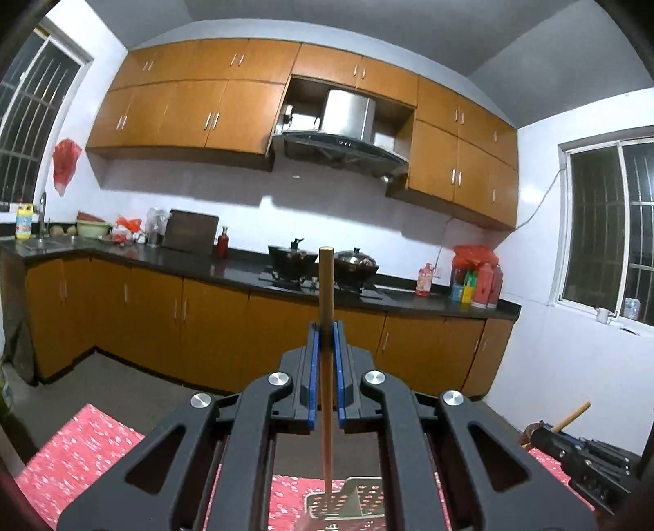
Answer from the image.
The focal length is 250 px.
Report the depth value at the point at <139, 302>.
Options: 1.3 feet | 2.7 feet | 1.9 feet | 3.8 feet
3.8 feet
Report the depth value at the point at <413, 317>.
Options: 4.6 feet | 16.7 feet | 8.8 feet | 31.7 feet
4.6 feet
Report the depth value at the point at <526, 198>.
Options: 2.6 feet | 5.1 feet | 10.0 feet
5.1 feet
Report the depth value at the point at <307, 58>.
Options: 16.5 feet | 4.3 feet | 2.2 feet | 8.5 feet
4.3 feet
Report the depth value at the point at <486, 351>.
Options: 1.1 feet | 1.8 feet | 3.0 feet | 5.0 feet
5.0 feet
